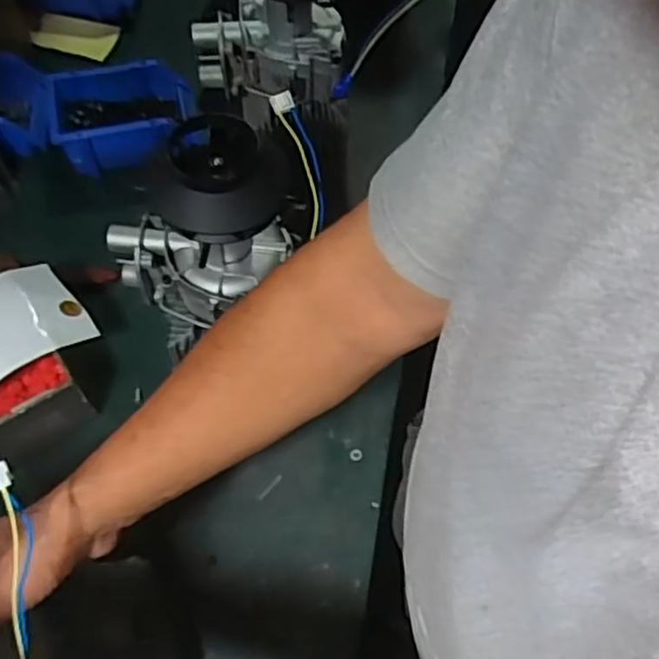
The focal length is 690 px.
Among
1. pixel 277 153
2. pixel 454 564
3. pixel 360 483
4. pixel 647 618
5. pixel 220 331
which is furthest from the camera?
pixel 360 483

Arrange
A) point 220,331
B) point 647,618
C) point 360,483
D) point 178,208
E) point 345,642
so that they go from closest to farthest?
point 647,618
point 220,331
point 178,208
point 345,642
point 360,483

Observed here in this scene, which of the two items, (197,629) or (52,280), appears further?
(52,280)

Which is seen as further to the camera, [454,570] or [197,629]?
[197,629]

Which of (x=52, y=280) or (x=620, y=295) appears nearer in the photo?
(x=620, y=295)

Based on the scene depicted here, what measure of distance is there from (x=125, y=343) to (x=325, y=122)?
344mm

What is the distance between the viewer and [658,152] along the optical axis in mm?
193

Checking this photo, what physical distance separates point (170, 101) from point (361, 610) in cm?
71.8

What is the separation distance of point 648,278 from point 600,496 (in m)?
0.062

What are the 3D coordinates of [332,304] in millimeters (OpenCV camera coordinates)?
(1, -13, 366)

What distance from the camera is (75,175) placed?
94.1 centimetres

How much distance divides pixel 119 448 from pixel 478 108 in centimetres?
29.4

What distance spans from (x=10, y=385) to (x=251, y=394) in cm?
41.7

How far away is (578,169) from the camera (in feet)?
0.706

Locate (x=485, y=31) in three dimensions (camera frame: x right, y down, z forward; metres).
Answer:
(0.060, -0.114, 0.269)

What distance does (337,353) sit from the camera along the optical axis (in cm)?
38.4

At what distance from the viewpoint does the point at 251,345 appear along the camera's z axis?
390 millimetres

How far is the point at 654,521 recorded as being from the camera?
174 millimetres

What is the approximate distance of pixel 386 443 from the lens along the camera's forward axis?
75.1 centimetres

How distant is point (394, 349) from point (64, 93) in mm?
747

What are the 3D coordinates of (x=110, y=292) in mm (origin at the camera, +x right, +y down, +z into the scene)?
(-268, -44, 846)

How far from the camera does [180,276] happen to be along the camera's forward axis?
1.930 ft

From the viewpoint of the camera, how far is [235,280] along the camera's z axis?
1.936 ft
